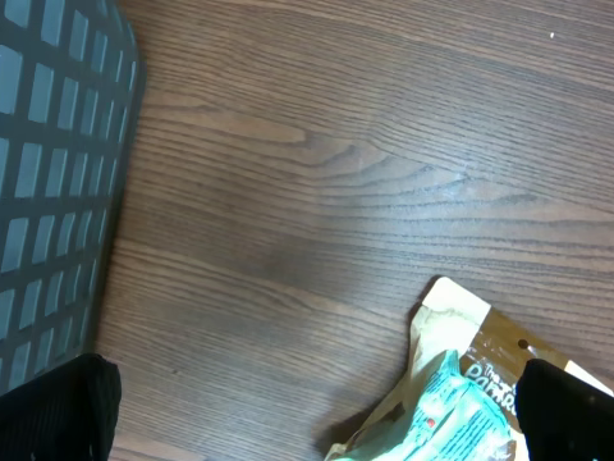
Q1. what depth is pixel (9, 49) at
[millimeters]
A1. 172 millimeters.

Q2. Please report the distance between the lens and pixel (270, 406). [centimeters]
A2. 34.7 centimeters.

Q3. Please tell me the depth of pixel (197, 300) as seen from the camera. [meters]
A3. 0.342 meters.

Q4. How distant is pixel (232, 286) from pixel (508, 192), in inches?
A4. 9.1 inches.

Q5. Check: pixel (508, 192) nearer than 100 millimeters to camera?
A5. No.

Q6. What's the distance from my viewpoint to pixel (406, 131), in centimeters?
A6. 32.1 centimeters.

